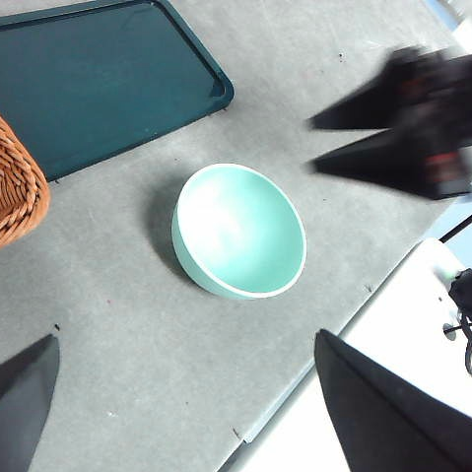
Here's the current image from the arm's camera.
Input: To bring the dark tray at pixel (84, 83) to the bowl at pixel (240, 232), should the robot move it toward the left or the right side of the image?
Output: Right
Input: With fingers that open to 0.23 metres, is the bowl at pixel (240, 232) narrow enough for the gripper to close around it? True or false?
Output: True
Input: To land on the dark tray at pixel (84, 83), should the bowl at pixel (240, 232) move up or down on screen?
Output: Up
